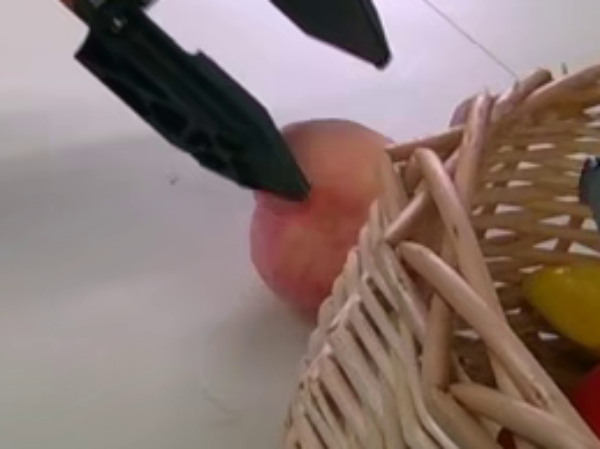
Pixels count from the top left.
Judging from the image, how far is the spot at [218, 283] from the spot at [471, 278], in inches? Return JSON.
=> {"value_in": 5.9}
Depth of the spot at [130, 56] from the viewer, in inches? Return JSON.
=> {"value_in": 10.1}
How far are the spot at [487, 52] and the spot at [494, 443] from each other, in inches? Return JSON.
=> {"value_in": 14.8}
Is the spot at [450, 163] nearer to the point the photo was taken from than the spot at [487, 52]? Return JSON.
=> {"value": true}
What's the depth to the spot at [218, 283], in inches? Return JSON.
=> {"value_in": 11.8}
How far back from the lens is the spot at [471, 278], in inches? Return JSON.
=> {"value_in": 6.4}
